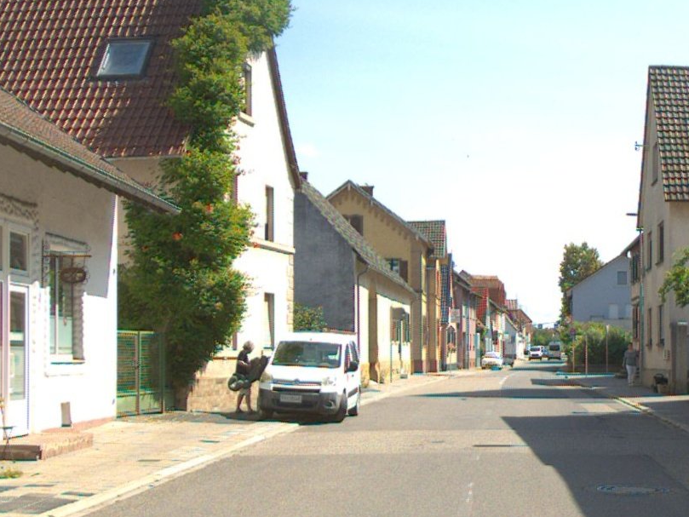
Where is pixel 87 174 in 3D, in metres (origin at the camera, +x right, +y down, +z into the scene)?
(-3.78, -1.18, 21.01)

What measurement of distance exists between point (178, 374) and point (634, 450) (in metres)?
13.0

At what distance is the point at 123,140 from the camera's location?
3040 cm

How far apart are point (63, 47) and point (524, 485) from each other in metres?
21.6

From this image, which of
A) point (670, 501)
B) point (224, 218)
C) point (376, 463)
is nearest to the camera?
point (670, 501)

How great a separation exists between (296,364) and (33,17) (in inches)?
448

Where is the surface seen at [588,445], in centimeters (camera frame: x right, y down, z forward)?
(361, 264, 2013)

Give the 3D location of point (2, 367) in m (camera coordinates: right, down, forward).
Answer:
(-4.79, 1.47, 19.86)

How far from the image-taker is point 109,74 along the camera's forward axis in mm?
31942

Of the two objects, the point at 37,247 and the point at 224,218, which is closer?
the point at 37,247

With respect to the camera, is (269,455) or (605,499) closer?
(605,499)

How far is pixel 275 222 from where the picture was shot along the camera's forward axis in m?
36.6

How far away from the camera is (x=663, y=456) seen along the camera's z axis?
18421mm

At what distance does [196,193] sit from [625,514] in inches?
745

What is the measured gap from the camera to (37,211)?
21370mm

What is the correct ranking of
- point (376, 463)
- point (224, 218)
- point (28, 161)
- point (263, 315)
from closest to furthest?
point (376, 463), point (28, 161), point (224, 218), point (263, 315)

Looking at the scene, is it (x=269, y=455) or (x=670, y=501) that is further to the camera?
(x=269, y=455)

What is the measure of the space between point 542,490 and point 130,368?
1774cm

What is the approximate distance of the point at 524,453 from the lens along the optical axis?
1880 centimetres

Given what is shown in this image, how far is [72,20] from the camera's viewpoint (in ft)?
111

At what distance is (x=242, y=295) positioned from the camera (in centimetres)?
2971

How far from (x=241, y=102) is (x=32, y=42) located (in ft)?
18.6

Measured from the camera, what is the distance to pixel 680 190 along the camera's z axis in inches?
1690
